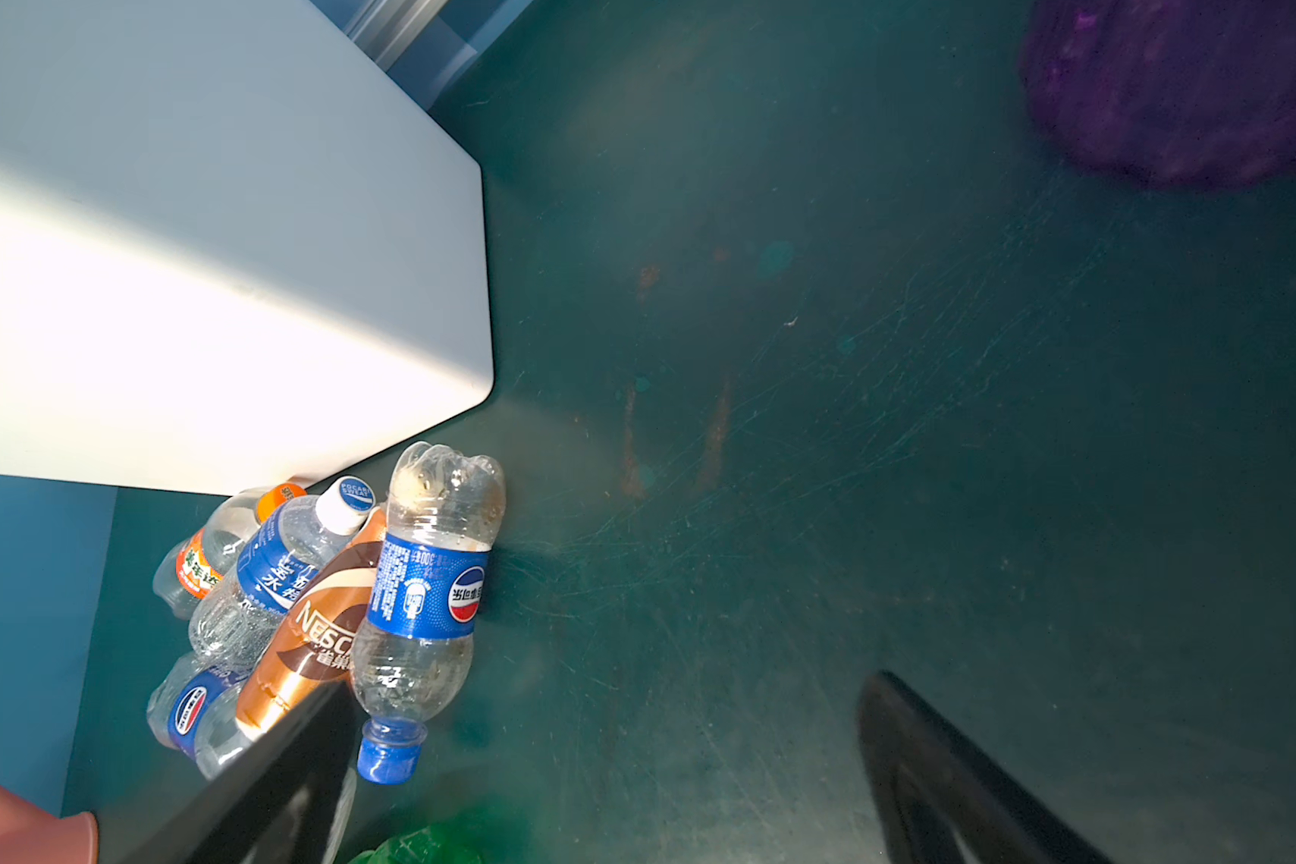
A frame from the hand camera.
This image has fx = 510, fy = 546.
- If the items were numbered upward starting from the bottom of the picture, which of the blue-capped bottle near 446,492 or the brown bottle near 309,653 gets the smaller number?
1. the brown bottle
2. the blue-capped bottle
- 1.
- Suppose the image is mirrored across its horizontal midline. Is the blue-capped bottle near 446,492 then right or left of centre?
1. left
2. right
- 1.
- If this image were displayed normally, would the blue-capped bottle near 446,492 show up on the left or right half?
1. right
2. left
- 2.
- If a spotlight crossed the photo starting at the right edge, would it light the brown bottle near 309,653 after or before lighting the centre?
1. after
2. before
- 1.
